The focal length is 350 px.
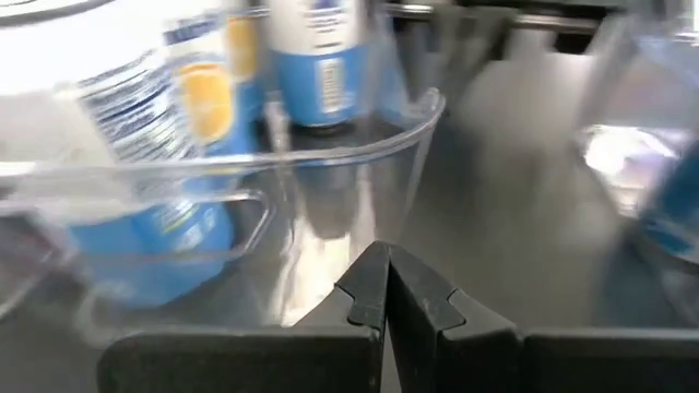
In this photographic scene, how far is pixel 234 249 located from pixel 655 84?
0.407 meters

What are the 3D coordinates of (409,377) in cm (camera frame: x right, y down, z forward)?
(1.2, 4.0, 7.8)

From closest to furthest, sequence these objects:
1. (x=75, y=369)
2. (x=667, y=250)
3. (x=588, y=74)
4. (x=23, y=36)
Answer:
1. (x=23, y=36)
2. (x=75, y=369)
3. (x=667, y=250)
4. (x=588, y=74)

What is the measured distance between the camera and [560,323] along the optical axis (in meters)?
0.162

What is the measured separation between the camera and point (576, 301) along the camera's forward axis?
0.170 meters

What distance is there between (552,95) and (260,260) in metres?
0.295

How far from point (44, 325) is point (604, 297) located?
0.272 metres

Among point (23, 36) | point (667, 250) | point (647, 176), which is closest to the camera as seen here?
point (23, 36)

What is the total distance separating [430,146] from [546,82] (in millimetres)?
166

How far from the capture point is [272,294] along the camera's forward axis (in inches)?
6.98

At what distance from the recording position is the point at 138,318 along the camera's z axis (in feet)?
0.548

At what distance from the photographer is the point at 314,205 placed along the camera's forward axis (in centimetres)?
22.2

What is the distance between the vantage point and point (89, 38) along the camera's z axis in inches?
5.02

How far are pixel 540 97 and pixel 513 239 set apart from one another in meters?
0.182

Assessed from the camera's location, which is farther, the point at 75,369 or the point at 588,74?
the point at 588,74

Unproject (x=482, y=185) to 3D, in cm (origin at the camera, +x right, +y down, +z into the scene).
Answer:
(8.6, -1.0, 23.6)

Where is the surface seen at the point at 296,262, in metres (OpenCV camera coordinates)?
(-0.031, 0.034, 0.192)

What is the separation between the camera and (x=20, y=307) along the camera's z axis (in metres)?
0.176

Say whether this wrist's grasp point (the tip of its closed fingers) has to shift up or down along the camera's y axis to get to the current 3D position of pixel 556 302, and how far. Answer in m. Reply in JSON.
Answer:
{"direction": "down", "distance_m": 0.031}

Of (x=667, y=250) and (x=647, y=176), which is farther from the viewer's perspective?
(x=647, y=176)

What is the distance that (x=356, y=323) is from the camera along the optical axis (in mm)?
60

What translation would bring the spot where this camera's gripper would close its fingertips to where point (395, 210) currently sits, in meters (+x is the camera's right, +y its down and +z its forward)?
(0.017, -0.012, 0.111)

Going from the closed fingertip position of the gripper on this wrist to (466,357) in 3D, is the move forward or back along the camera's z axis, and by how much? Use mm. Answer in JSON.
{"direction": "back", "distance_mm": 61}

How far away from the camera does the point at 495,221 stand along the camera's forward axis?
210 mm

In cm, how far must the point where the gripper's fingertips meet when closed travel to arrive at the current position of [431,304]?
4.2

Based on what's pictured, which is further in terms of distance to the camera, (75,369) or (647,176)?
(647,176)

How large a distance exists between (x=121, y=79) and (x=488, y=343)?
0.155m
